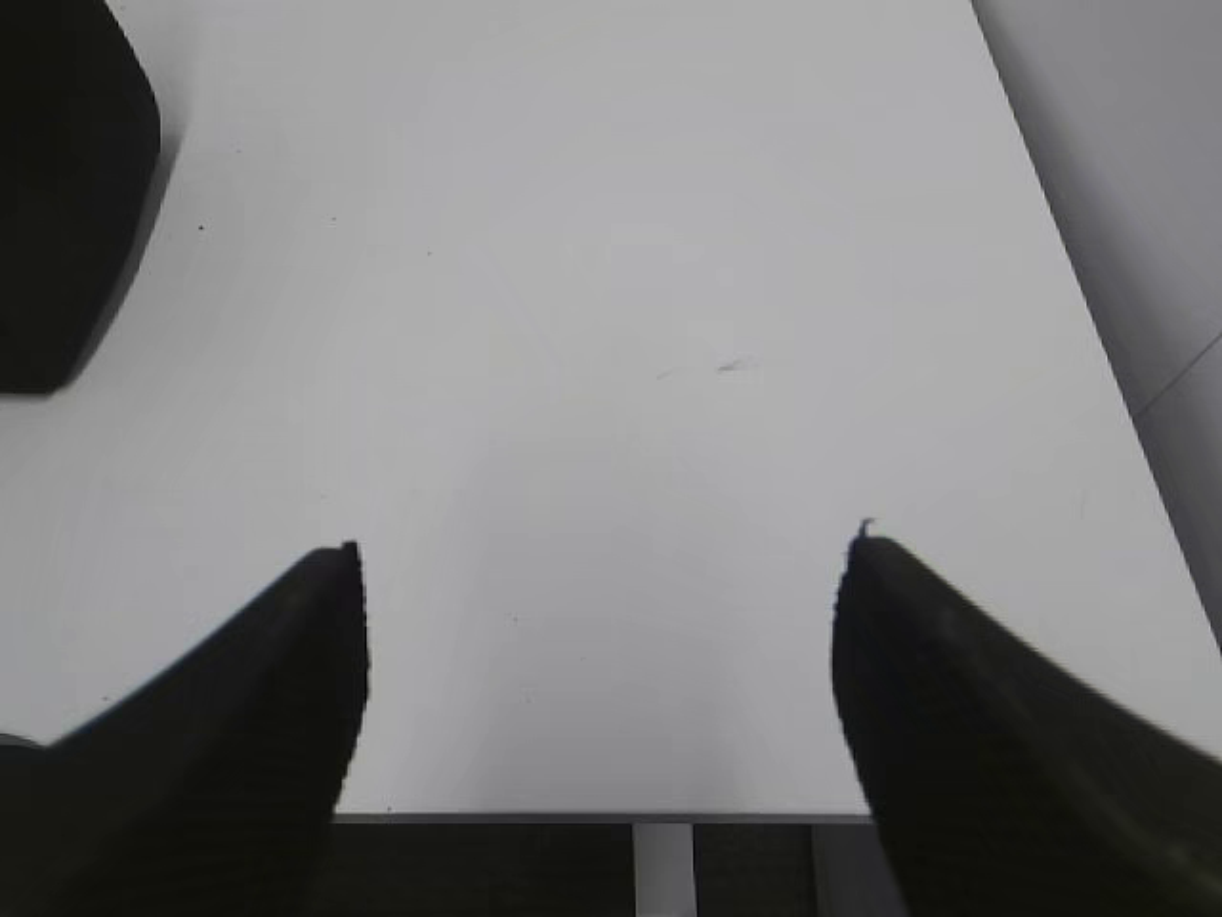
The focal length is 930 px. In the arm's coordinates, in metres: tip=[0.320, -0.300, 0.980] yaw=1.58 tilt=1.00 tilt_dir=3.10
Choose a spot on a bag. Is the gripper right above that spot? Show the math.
Bag: pixel (67, 190)
Spot straight below the gripper: (537, 867)
Error right in the image ≈ -0.186 m
Error up in the image ≈ 0.228 m
Image right, in the arm's axes = (cos(yaw), sin(yaw)) = (cos(1.58), sin(1.58)) = (-0.009, 1.000)
Image up, in the arm's axes = (-sin(yaw), cos(yaw)) = (-1.000, -0.009)
Move = error right · image right + error up · image up = -0.186 · (-0.009, 1.000) + 0.228 · (-1.000, -0.009) = (-0.226, -0.188) m
Target = tip + move = (0.320, -0.300) + (-0.226, -0.188) = (0.094, -0.488) m
Distance to move = √((-0.226)² + (-0.188)²) = 0.294 m
Lined up (within 0.02 m)? 0.294 ≥ 0.02, so no
